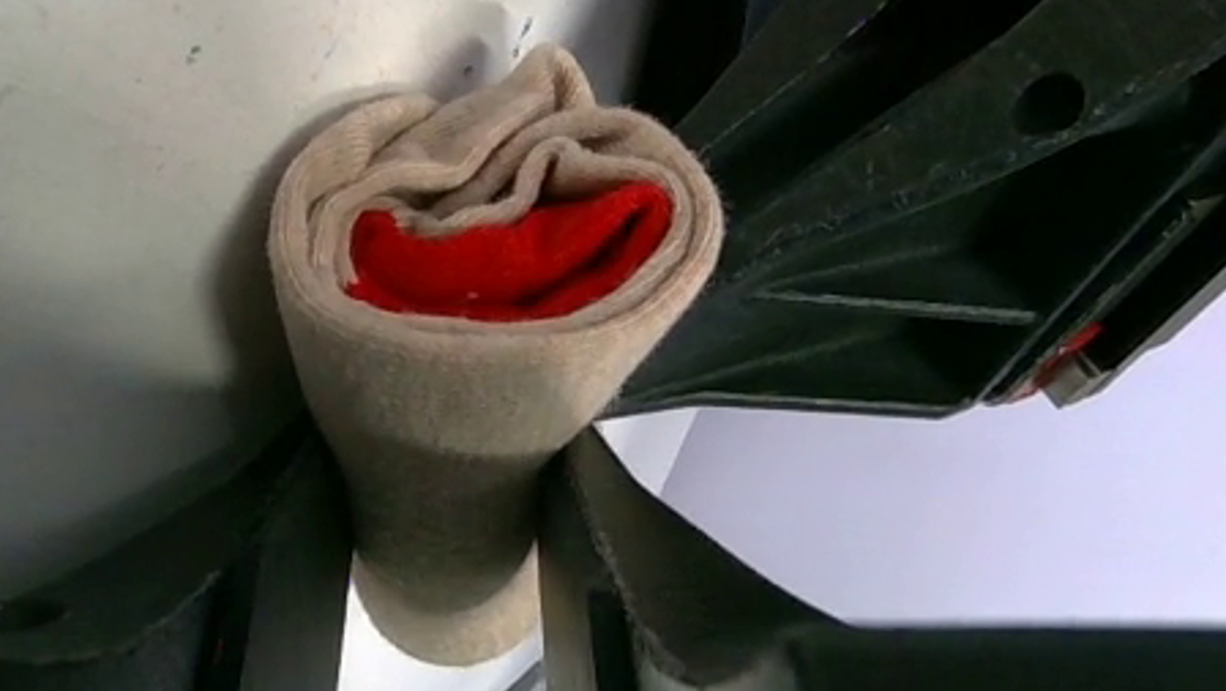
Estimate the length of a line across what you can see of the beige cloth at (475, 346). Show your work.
Actual size ≈ 3.9 cm
Endpoints: (272, 244), (599, 408)
Size in pixels = √((599 − 272)² + (408 − 244)²) = 366 px
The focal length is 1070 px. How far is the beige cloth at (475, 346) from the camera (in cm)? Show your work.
Distance = focal length × actual size / size in pixels = 1070 × 3.9 / 366 = 11.4 cm
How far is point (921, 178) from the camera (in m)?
0.14
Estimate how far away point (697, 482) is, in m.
0.63
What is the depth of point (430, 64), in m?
0.14
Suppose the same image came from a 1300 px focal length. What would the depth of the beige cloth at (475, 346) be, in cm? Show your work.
Distance = focal length × actual size / size in pixels = 1300 × 3.9 / 366 = 13.9 cm
